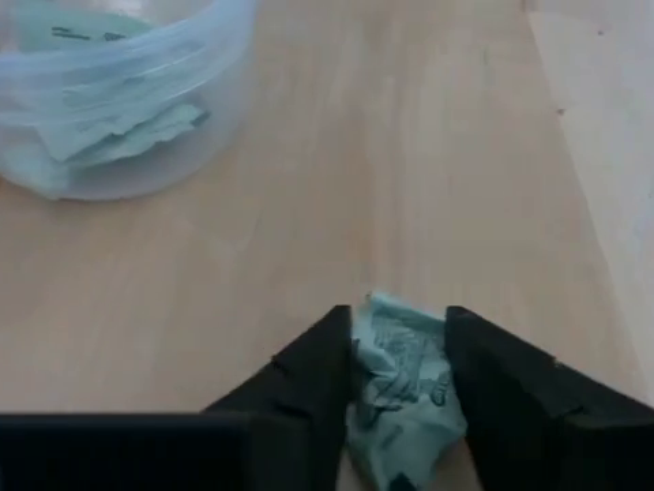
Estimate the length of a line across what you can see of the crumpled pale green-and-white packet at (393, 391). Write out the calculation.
Actual size ≈ 2.0 cm
Endpoints: (356, 391), (455, 391)
Size in pixels = 455 - 356 = 99 px
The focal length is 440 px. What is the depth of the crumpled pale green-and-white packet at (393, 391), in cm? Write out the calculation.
Distance = focal length · actual size / size in pixels = 440 · 2.0 / 99 = 8.9 cm
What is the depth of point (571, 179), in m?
0.146
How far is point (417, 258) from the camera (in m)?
0.118
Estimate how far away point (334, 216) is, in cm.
12.4
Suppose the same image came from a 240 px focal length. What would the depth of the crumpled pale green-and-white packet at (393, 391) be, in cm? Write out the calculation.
Distance = focal length · actual size / size in pixels = 240 · 2.0 / 99 = 4.8 cm
